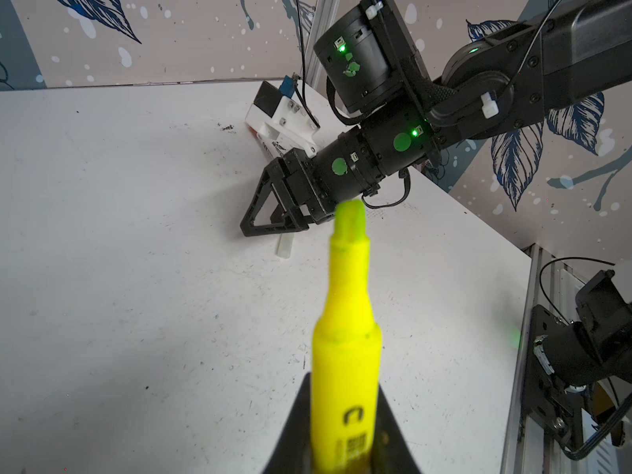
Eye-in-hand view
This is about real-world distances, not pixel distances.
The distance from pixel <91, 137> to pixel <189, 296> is 25.8 cm.
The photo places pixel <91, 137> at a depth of 37.0 cm.
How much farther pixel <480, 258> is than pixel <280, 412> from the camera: 23.4 cm.
